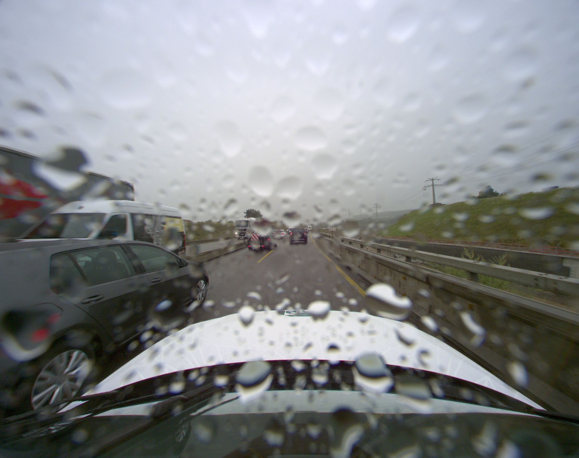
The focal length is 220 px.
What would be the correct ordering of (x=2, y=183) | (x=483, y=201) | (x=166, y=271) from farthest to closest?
(x=483, y=201)
(x=2, y=183)
(x=166, y=271)

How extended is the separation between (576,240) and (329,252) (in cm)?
4449

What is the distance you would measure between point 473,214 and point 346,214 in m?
75.8

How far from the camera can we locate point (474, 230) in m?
59.6

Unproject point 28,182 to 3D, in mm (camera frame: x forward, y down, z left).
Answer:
(6775, -1399, 8280)

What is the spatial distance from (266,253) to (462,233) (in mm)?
69947

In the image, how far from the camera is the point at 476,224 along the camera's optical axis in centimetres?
6161

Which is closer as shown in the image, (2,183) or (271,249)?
(2,183)

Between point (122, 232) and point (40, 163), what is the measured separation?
11.4 ft

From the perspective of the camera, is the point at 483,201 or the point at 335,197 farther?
the point at 483,201

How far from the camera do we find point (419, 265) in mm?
4521

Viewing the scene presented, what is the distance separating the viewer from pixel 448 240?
6374cm

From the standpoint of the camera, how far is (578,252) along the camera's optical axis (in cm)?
2991

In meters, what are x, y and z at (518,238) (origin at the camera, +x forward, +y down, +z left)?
(43.70, 2.09, -45.32)

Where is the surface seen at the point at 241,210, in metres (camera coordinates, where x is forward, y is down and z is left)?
(14.36, -1.12, 3.46)

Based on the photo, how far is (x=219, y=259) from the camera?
11305 millimetres

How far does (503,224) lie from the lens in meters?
51.9

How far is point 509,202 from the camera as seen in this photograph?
2533 inches

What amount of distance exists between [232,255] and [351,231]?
888cm

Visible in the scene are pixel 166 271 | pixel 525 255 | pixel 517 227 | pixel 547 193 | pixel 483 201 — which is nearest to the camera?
pixel 166 271

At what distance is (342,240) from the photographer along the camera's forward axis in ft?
54.9

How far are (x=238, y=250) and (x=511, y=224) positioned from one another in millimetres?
63985

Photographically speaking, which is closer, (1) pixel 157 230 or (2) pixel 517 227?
(1) pixel 157 230
